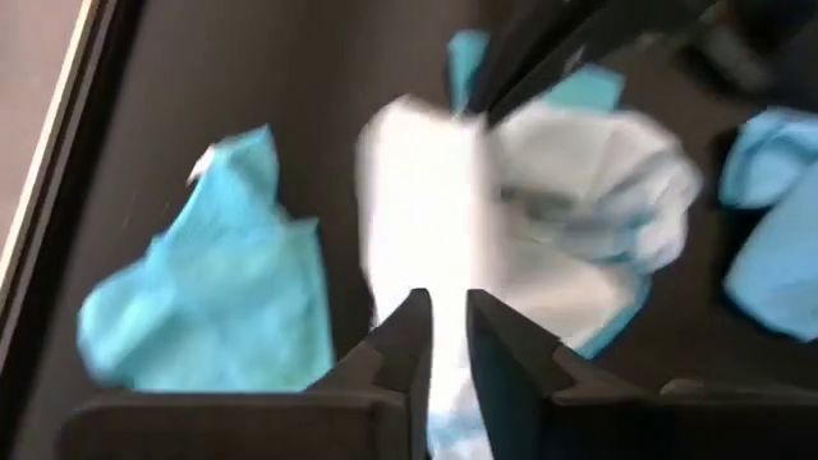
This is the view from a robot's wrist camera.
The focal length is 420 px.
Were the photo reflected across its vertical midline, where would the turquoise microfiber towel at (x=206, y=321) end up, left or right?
right
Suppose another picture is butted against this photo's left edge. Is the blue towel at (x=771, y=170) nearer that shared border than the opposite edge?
no
